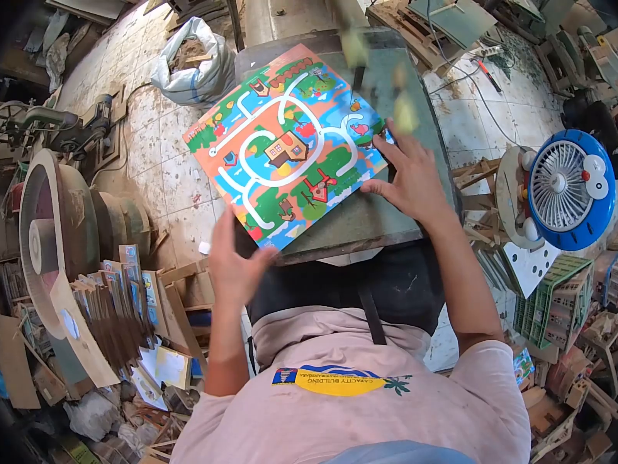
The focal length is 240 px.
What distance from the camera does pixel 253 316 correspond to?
20.27 inches

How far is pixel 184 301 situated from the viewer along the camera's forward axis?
97.4 cm

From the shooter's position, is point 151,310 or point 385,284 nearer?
point 385,284

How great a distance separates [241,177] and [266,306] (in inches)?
10.91

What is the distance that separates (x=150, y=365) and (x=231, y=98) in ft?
2.96

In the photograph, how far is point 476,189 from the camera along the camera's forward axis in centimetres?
92.5

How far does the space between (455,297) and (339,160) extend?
29.3 centimetres

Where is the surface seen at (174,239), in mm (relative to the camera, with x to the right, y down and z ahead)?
(-732, 37, 1146)

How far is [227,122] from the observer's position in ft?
1.28

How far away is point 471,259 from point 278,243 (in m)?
0.31

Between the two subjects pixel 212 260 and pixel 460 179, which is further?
pixel 460 179

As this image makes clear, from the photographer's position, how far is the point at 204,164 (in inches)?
15.61

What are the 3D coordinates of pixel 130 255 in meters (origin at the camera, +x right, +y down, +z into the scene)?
(-0.574, 0.072, 0.602)

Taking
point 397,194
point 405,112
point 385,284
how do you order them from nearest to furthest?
point 405,112
point 397,194
point 385,284

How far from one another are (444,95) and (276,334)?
52.14 inches

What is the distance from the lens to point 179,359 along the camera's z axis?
58.2cm

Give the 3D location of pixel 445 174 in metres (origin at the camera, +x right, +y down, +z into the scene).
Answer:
(0.241, -0.104, 0.365)

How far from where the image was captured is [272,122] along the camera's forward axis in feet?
1.25

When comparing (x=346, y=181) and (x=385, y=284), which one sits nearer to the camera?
(x=346, y=181)

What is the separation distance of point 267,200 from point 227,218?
73mm

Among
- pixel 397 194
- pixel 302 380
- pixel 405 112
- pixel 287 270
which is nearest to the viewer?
pixel 405 112

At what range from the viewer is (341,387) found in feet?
0.83

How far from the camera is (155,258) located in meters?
1.13
